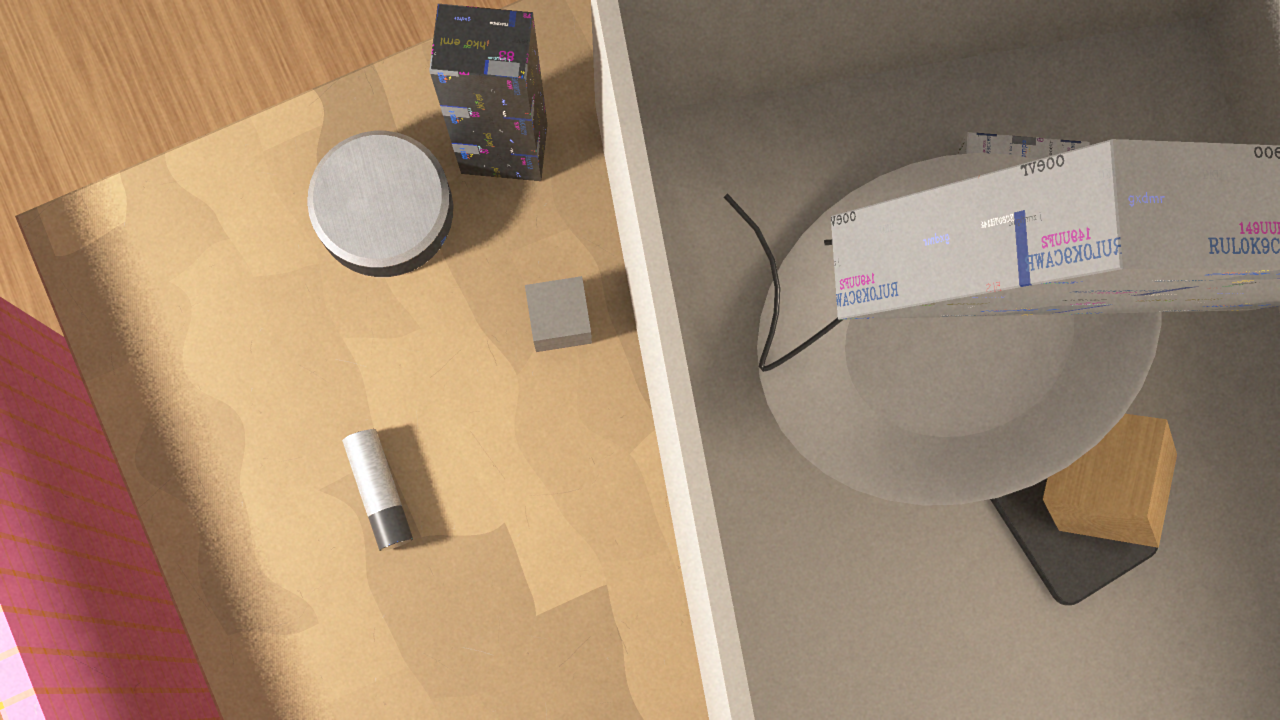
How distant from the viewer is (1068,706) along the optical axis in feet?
3.35

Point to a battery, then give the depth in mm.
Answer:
(377,489), 1022 mm

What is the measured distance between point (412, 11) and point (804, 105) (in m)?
0.84

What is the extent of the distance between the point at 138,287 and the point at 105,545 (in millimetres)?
227

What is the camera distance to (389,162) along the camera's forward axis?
1.04m

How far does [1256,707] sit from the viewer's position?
1.02 metres

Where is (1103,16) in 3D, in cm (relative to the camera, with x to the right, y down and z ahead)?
(28.4, -21.0, 106.5)

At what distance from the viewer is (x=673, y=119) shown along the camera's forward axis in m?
1.08

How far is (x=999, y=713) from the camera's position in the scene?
1.02 m

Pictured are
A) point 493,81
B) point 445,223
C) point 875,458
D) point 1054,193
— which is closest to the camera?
point 1054,193

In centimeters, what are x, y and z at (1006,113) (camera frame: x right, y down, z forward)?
(22.9, -15.4, 108.8)

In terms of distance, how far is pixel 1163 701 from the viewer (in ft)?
3.35

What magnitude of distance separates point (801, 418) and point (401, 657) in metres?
0.27

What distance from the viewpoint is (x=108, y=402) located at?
1.05 metres

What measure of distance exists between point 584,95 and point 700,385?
0.20 metres

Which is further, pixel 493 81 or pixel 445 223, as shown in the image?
pixel 445 223

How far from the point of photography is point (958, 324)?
1013 millimetres

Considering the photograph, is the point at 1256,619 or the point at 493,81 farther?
the point at 1256,619
